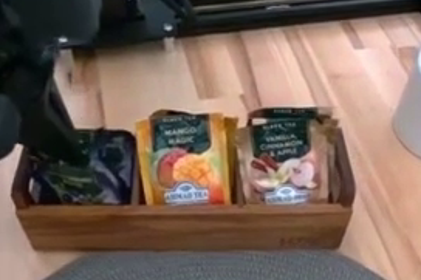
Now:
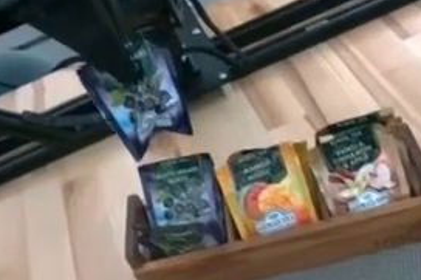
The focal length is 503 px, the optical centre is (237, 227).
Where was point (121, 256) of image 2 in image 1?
[7, 186]
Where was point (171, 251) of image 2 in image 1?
[64, 196]
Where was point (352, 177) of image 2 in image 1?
[275, 167]
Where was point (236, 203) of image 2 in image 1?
[148, 164]
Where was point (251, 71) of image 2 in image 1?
[199, 34]
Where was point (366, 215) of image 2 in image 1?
[280, 210]
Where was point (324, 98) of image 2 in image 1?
[264, 82]
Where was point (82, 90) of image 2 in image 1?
out of view
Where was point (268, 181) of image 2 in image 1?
[189, 150]
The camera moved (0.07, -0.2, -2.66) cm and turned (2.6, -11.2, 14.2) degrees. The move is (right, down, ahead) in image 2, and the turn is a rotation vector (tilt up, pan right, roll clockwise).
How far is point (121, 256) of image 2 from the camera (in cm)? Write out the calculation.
In image 1: (7, 186)
Lens distortion: small
Corrected for the turn = (7, 186) rotated by (-2.6, 11.2, -14.2) degrees = (117, 253)
Parallax in x = 117 - 121 = -4 px, too small to triangulate
Estimated depth: about 48.3 cm
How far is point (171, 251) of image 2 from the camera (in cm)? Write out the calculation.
In image 1: (64, 196)
Lens distortion: small
Corrected for the turn = (64, 196) rotated by (-2.6, 11.2, -14.2) degrees = (168, 249)
Parallax in x = 168 - 171 = -3 px, too small to triangulate
Estimated depth: about 40.6 cm
